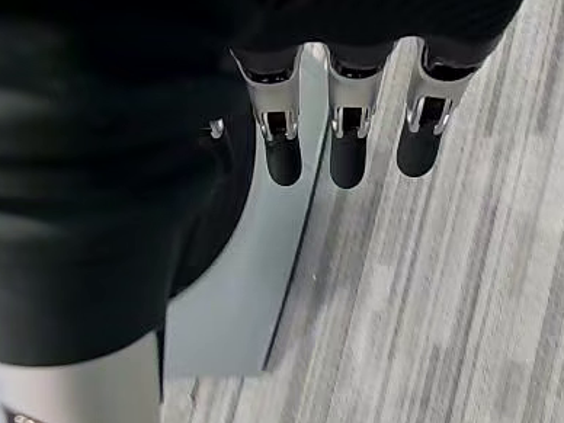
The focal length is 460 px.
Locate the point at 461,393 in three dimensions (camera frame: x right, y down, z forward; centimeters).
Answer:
(24.1, 24.2, 57.4)

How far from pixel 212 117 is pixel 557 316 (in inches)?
23.85

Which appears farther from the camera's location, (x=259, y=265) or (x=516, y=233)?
(x=259, y=265)

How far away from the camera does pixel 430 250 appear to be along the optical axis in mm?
662

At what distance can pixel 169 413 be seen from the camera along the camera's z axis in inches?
33.31

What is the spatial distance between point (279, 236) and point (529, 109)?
15.87 inches

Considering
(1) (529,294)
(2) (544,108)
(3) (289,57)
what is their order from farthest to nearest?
(2) (544,108), (1) (529,294), (3) (289,57)

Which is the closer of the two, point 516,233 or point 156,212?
point 156,212

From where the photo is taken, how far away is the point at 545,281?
1.849 feet

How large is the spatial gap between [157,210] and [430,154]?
5.04 inches

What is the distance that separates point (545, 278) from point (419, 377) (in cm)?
21.1

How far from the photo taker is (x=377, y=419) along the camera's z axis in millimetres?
626

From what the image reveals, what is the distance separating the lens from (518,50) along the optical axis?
0.687 m

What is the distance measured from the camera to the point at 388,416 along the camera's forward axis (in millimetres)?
617

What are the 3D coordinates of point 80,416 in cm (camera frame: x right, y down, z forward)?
(-3.4, 3.4, 7.4)

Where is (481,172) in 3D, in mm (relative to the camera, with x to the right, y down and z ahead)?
(285, -54, 657)

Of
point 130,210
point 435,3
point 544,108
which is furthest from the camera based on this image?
point 544,108

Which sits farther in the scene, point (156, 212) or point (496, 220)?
point (496, 220)

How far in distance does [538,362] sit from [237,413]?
0.487 m

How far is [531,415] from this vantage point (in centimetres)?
52.2

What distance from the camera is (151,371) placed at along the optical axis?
83 millimetres

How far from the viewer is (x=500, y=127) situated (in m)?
0.664

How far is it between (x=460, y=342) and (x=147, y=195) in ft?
2.035
